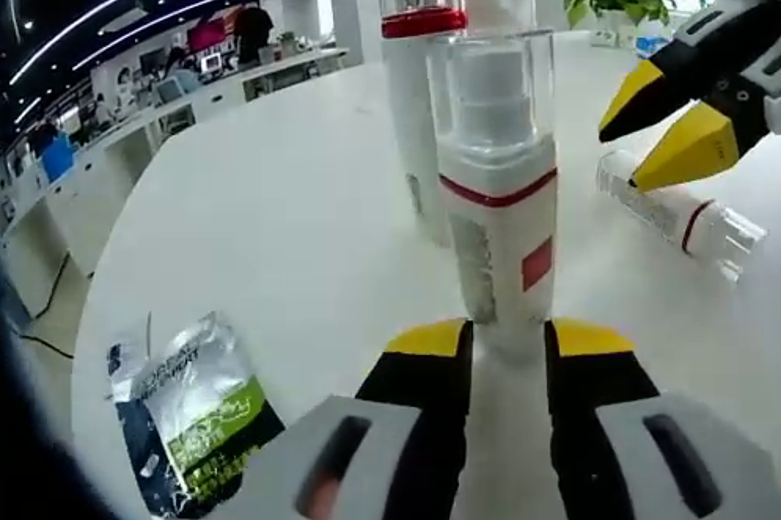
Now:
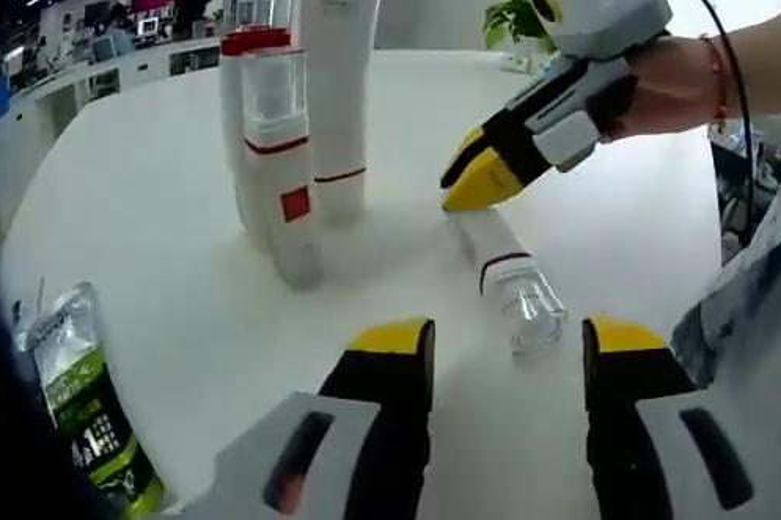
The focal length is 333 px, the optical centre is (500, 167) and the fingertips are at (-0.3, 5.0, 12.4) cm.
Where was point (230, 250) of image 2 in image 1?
[402, 243]
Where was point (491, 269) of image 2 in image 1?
[698, 217]
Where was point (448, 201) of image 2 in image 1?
[642, 174]
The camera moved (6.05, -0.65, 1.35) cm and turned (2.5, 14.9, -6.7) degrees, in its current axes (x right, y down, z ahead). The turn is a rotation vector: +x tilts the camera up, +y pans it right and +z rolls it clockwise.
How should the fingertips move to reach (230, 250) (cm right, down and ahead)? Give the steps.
Same point in image 1: (402, 243)
Lens distortion: too large to triangulate
Depth ≈ 15.4 cm
Right of the camera ≈ -17.2 cm
Down from the camera ≈ 5.3 cm
Offset = (right, down, depth) - fingertips = (-17.2, 5.3, 15.4) - (-0.3, 5.0, 12.4) = (-16.9, 0.3, 3.0) cm
Would closing now pinch that exact spot? no
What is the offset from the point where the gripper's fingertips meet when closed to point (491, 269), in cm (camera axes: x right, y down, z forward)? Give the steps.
Same point in image 1: (698, 217)
Lens distortion: too large to triangulate
Depth ≈ 16.1 cm
Right of the camera ≈ -0.5 cm
Down from the camera ≈ 5.1 cm
Offset = (right, down, depth) - fingertips = (-0.5, 5.1, 16.1) - (-0.3, 5.0, 12.4) = (-0.2, 0.1, 3.7) cm
Would closing now pinch that exact spot? no
